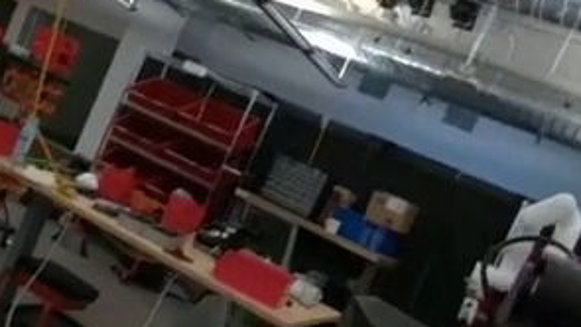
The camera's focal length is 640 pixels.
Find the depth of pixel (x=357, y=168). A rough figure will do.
around 482 centimetres

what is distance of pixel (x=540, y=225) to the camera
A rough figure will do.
around 255 centimetres

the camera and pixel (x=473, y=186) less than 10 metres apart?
yep

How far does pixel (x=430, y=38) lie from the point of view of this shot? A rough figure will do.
around 452 centimetres

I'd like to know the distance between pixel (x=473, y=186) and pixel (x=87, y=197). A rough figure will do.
around 295 centimetres

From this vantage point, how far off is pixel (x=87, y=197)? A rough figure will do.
around 272 centimetres

